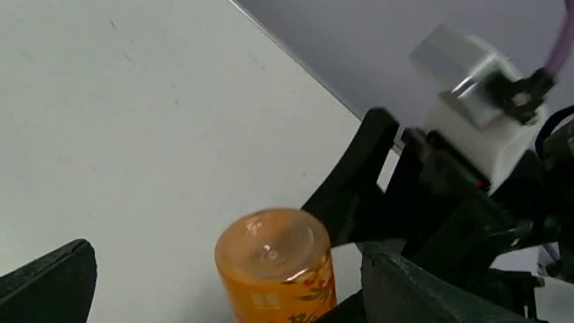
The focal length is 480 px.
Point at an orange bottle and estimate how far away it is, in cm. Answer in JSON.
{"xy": [277, 291], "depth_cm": 24.4}
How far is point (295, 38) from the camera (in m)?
0.70
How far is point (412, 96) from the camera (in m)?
0.69
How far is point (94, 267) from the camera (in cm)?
15.2
